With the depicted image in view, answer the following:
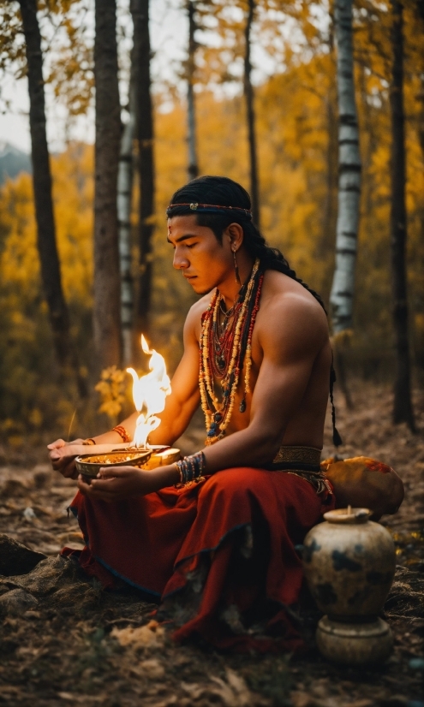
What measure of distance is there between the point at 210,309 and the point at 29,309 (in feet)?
34.2

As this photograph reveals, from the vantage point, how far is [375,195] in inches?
581

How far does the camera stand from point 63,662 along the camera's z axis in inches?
108

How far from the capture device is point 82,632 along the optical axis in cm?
296

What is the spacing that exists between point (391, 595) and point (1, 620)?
1855 mm

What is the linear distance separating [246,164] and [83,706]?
26.2 meters

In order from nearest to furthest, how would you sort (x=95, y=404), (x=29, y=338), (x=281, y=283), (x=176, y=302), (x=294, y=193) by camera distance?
(x=281, y=283)
(x=95, y=404)
(x=29, y=338)
(x=176, y=302)
(x=294, y=193)

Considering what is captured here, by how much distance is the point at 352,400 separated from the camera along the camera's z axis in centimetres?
1178

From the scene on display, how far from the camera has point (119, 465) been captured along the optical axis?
3.07 meters

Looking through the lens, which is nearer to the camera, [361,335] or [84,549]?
[84,549]

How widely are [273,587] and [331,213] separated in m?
12.4

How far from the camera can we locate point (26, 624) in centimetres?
305

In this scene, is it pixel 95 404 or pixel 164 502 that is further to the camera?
pixel 95 404

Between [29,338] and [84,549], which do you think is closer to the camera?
[84,549]

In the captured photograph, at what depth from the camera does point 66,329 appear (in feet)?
25.1

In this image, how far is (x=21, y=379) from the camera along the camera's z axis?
455 inches

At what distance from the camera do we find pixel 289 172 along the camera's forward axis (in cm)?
2534

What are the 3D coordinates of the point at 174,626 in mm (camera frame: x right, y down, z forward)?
(-152, 1103, 2947)

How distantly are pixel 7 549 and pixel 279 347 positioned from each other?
1864 mm

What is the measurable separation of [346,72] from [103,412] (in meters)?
4.01

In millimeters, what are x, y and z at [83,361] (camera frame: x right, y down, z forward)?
(-2568, 163, 14570)

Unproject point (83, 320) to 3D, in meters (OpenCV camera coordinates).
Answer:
(-2.74, -0.70, 15.53)

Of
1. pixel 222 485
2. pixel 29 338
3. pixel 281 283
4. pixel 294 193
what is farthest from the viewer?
pixel 294 193
